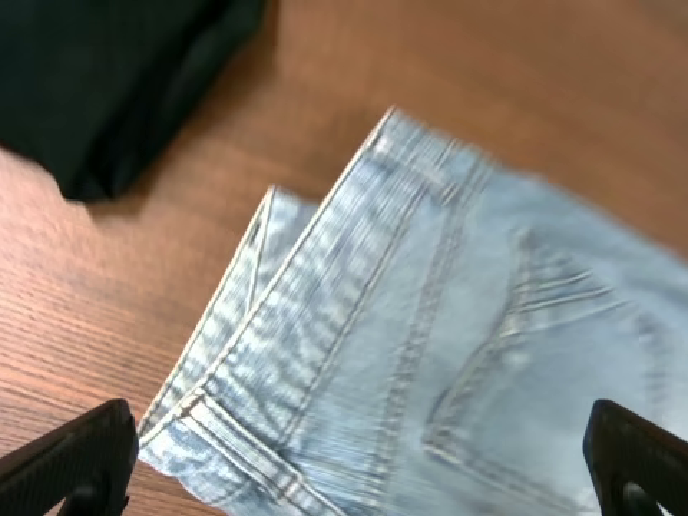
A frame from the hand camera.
Input: The black garment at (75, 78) is the target. How far do I shift sideways and vertically to align?
[A] 0.117 m to the left, then 0.056 m up
[B] 0.117 m to the right, then 0.056 m up
[C] 0.117 m to the left, then 0.056 m down
[D] 0.117 m to the right, then 0.056 m down
Output: A
Input: Am I, at my fingertips, closer than 0.4 m to the pale blue denim jeans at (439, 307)?
[A] Yes
[B] No
Output: A
Input: Fingertips to the stitched pocket, what's the distance?
[A] 0.215 m
[B] 0.436 m
Output: A
